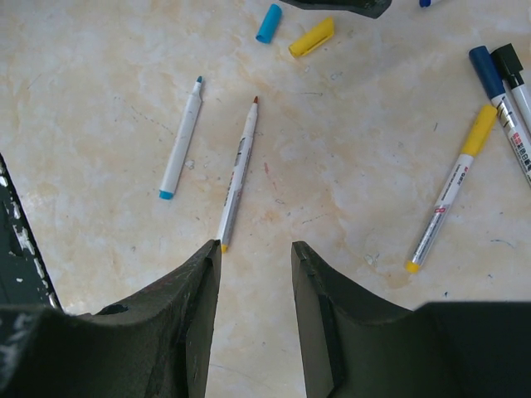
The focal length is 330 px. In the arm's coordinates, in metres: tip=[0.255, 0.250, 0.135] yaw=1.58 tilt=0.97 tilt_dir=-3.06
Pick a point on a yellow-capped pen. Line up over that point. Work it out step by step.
Yellow-capped pen: at (485, 120)
Where the gripper would land: (275, 240)
Error right in the picture ≈ 0.163 m
Error up in the picture ≈ 0.094 m
Picture right, in the arm's axes = (cos(yaw), sin(yaw)) = (cos(1.58), sin(1.58)) = (-0.009, 1.000)
Picture up, in the arm's axes = (-sin(yaw), cos(yaw)) = (-1.000, -0.009)
Move = error right × picture right + error up × picture up = 0.163 × (-0.009, 1.000) + 0.094 × (-1.000, -0.009) = (-0.095, 0.162) m
Goal = tip + move = (0.255, 0.250) + (-0.095, 0.162) = (0.160, 0.412) m
Length of the move = √((-0.095)² + 0.162²) = 0.188 m
Lined up before the move (within 0.02 m)? 0.188 ≥ 0.02, so no
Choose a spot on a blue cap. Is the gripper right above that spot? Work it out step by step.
Blue cap: at (479, 57)
Where the gripper would land: (275, 240)
Error right in the picture ≈ 0.160 m
Error up in the picture ≈ 0.144 m
Picture right, in the arm's axes = (cos(yaw), sin(yaw)) = (cos(1.58), sin(1.58)) = (-0.009, 1.000)
Picture up, in the arm's axes = (-sin(yaw), cos(yaw)) = (-1.000, -0.009)
Move = error right × picture right + error up × picture up = 0.160 × (-0.009, 1.000) + 0.144 × (-1.000, -0.009) = (-0.145, 0.159) m
Goal = tip + move = (0.255, 0.250) + (-0.145, 0.159) = (0.110, 0.409) m
Length of the move = √((-0.145)² + 0.159²) = 0.215 m
Lined up (within 0.02 m)? 0.215 ≥ 0.02, so no
